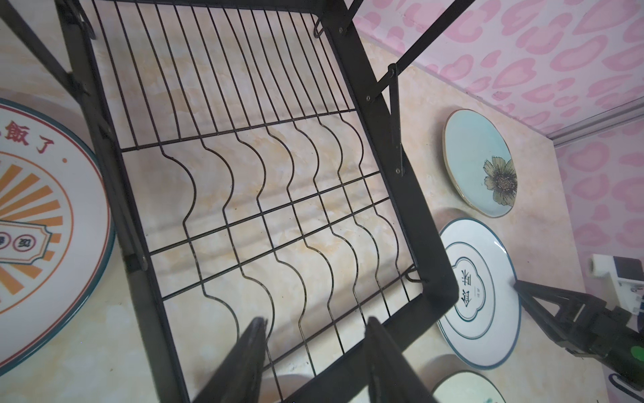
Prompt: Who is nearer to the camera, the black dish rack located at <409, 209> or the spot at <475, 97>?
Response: black dish rack located at <409, 209>

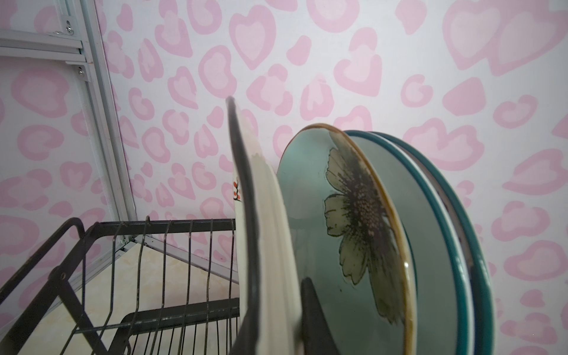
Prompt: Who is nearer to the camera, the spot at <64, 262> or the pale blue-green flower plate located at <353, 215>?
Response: pale blue-green flower plate located at <353, 215>

